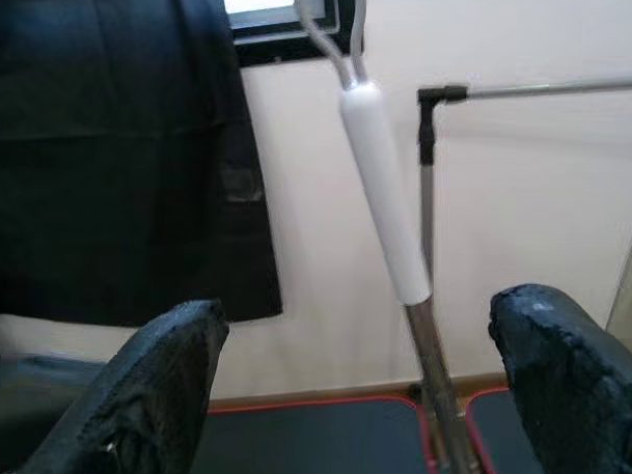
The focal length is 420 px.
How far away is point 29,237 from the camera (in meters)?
0.801

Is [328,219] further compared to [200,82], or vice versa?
[328,219]

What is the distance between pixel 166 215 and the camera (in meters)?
0.745

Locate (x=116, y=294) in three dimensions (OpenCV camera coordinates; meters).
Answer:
(-0.403, 0.115, 0.854)

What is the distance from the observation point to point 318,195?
772mm

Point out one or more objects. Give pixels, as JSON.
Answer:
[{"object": "broom handle", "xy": [384, 201]}]

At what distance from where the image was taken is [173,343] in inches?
3.16

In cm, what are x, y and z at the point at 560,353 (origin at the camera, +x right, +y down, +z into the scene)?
(4.3, 2.0, 7.4)

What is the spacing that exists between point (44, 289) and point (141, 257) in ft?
0.815

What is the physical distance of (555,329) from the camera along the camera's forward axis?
7.6 cm

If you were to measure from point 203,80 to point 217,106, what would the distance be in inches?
1.63

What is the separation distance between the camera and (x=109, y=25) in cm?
59.5

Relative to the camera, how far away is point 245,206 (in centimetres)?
73.9

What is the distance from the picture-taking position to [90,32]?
1.973ft

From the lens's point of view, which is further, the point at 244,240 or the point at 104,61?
the point at 244,240

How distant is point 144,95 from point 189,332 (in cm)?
64.4
